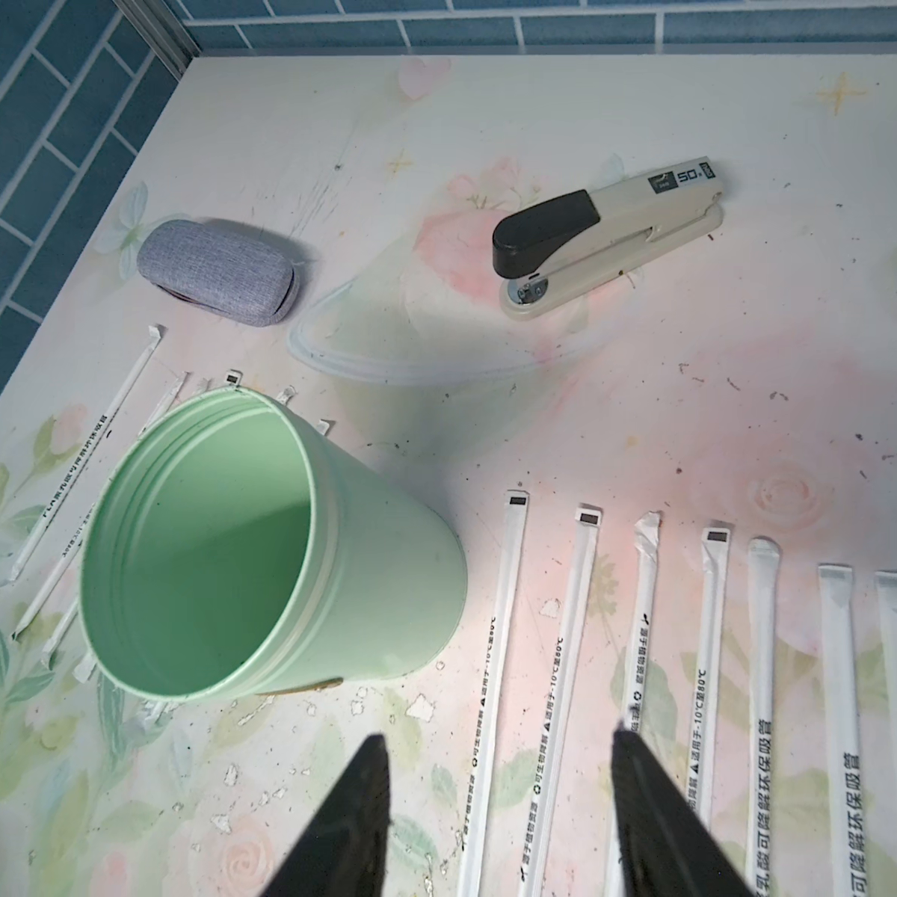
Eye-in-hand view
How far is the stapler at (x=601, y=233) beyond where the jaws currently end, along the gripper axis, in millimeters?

280 mm

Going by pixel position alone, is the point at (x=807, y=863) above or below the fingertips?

below

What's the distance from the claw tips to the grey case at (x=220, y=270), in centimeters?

42.7 cm

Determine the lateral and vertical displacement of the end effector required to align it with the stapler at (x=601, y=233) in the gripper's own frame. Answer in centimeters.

right: 6.9 cm, then up: 6.8 cm

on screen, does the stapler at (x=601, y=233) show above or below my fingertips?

above

